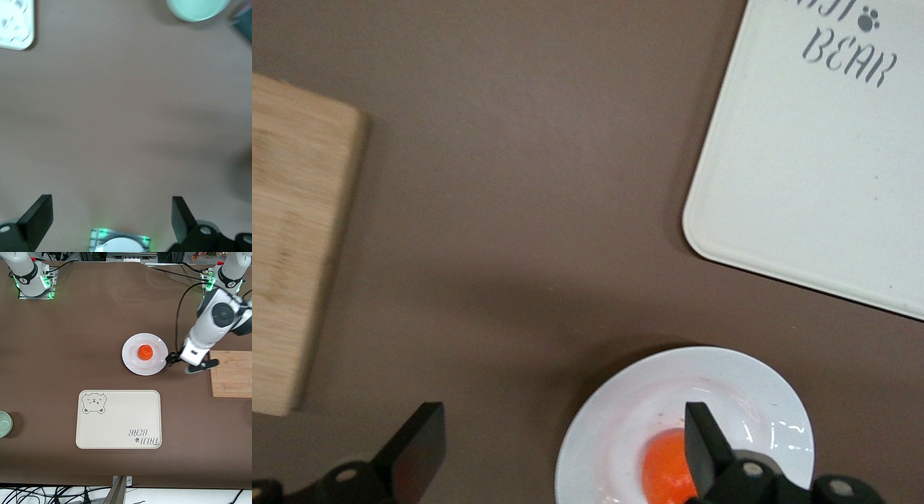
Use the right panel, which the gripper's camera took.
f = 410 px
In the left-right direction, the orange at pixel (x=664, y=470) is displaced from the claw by 0.068 m right.
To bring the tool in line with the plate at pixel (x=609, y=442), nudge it right.
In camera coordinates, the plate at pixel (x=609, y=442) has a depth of 0.351 m.
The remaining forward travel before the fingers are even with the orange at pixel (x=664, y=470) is 0.151 m.
